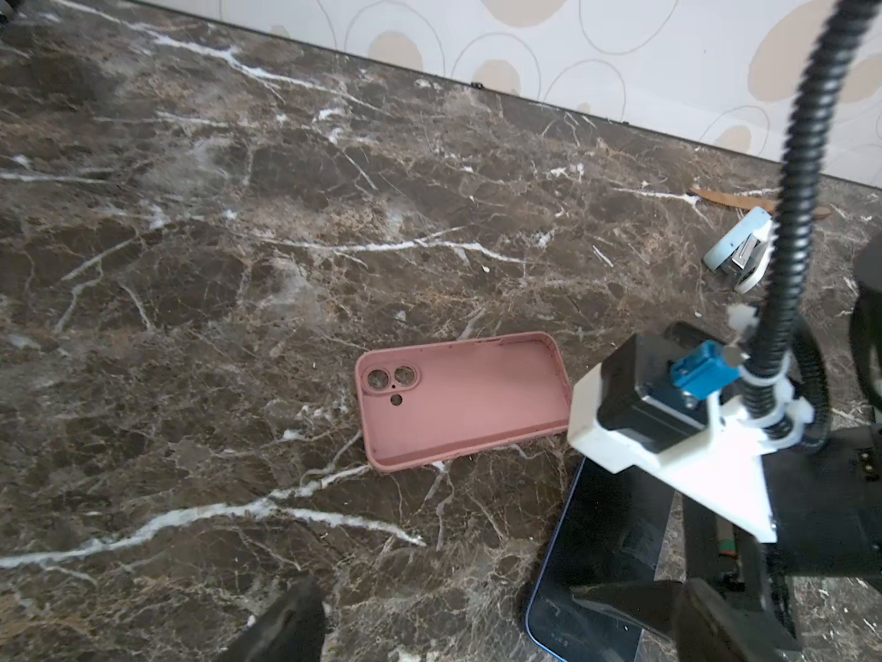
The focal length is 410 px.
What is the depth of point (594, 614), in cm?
24.8
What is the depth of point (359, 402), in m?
0.263
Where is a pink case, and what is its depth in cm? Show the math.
Position in the image: (485, 395)
Edge pixels: (456, 341), (472, 452)
Apparent span = sqrt((472 - 456)^2 + (452 - 341)^2) = 112 px
True span: about 7.6 cm
Distance = focal length * true span / apparent span = 410 * 7.6 / 112 = 27.8 cm
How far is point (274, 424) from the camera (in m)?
0.249
